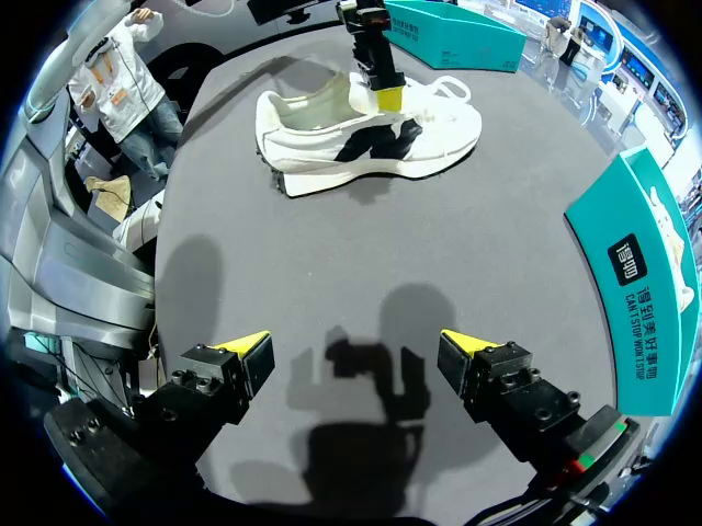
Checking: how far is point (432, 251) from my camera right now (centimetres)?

~23.7 cm

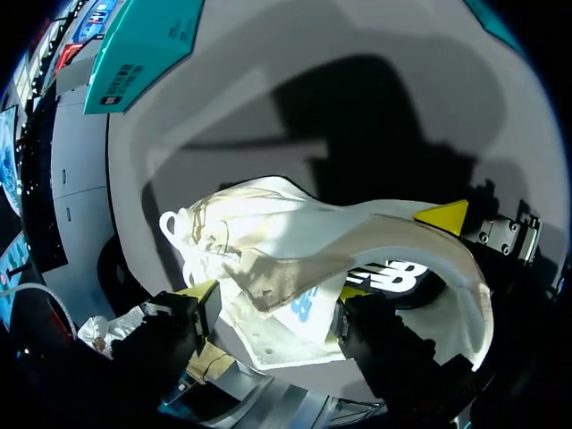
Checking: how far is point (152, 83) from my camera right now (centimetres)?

~25.3 cm

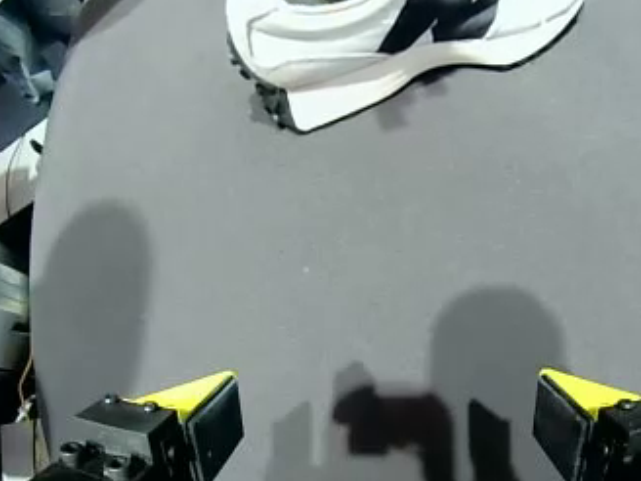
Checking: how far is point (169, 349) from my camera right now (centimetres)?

~25.2 cm

